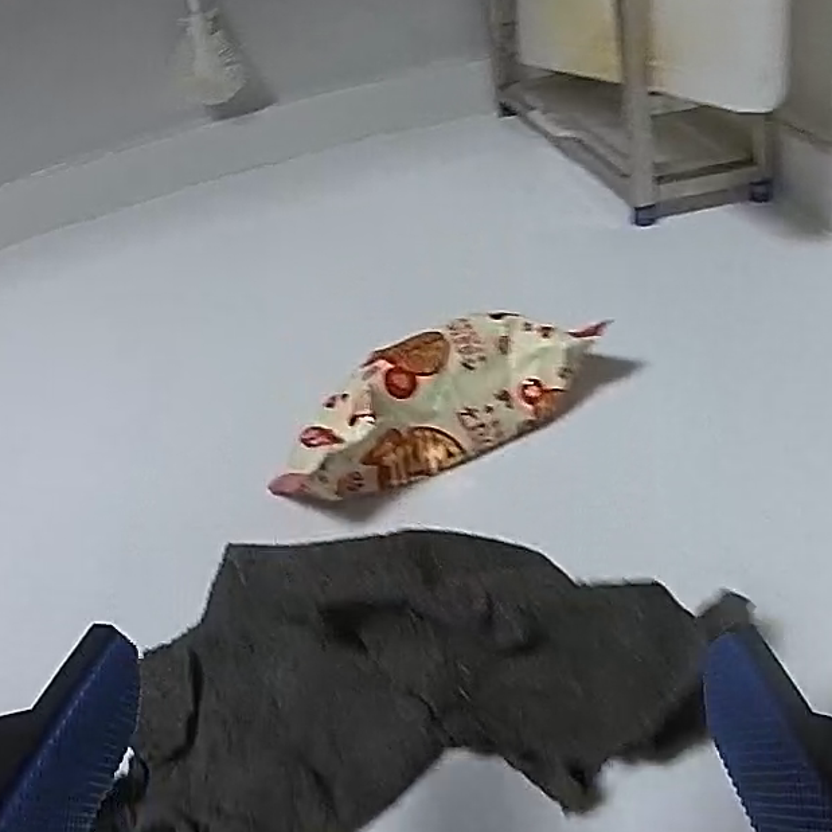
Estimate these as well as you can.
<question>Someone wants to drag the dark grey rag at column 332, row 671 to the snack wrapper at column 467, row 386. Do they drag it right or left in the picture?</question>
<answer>right</answer>
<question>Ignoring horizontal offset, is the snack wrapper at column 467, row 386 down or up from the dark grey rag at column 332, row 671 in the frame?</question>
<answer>up</answer>
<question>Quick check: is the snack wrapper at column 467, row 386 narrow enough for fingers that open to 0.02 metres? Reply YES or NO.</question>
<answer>NO</answer>
